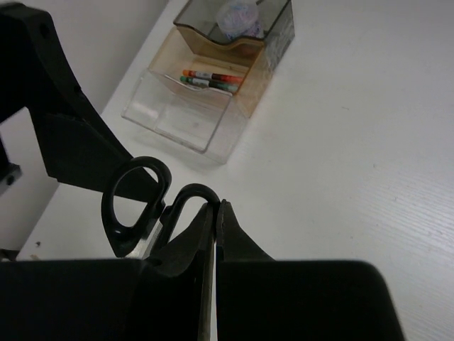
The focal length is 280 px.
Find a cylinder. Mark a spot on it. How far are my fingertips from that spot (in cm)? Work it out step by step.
Where the fingertips would meet: pixel (218, 209), depth ≈ 14.9 cm
Cylinder: pixel (240, 15), depth ≈ 39.5 cm
Forward = object depth - fingertip depth = 39.5 - 14.9 = 24.6 cm
Right of the fingertips ≈ 2.2 cm
Down from the fingertips ≈ -24.1 cm
Straight-line distance = √(forward² + right² + down²) = √(24.6² + 2.2² + (-24.1)²) = 34.5 cm
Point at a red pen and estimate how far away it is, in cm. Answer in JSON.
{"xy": [213, 76], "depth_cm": 43.3}
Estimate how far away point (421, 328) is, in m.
0.258
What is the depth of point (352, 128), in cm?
34.0
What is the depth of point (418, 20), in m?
0.351
